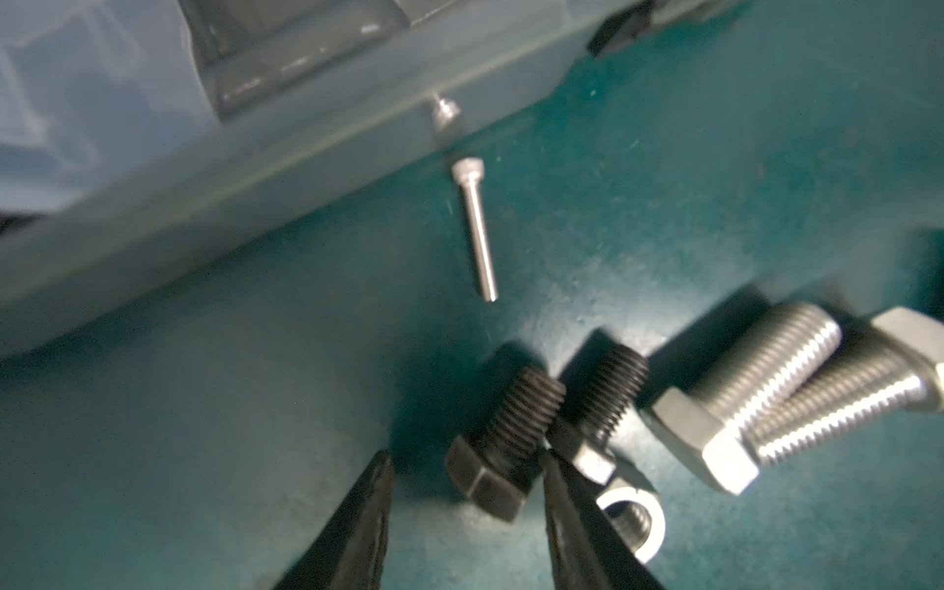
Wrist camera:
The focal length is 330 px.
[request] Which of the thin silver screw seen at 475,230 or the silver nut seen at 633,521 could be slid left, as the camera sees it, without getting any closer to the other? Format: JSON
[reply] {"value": "the thin silver screw"}
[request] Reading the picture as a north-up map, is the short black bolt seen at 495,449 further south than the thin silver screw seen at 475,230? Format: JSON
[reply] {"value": "yes"}
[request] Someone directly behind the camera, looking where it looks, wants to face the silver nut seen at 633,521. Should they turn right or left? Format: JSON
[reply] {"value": "right"}
